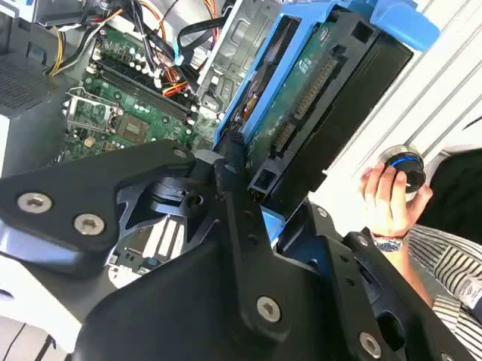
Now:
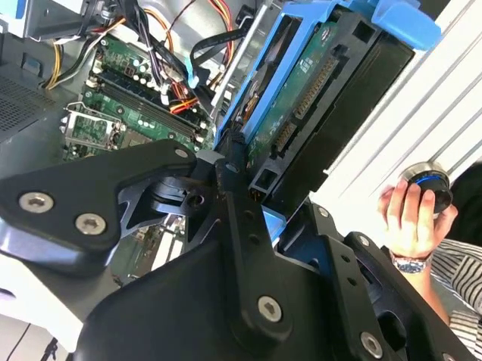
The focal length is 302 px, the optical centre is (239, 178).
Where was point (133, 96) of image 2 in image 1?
[130, 82]
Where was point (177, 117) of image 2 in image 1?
[170, 101]
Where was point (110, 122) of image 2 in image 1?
[108, 107]
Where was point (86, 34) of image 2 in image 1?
[86, 24]
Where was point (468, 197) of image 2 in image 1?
[448, 185]
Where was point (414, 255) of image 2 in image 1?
[391, 234]
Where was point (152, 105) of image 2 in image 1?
[147, 90]
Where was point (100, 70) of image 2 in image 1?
[99, 57]
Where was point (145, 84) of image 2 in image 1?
[140, 70]
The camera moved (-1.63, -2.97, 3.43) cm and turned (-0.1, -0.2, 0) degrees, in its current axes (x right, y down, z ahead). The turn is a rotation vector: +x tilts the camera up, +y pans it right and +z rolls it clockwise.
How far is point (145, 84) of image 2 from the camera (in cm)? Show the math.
Match in image 1: (140, 70)
Lens distortion: small
Corrected for the turn = (140, 70) rotated by (0.1, 0.2, 0) degrees = (141, 70)
Shift in y = 70 - 84 = -14 px
Pixels from centre = 70 - 178 = -108 px
Depth = (focal length * move down - pixels from centre * move ahead) / shift = (302 * (-2.97) - (-108) * 3.43) / (-14) = (-896.94 - (-370.44)) / (-14) = -526.5 / (-14) = 37.6 cm
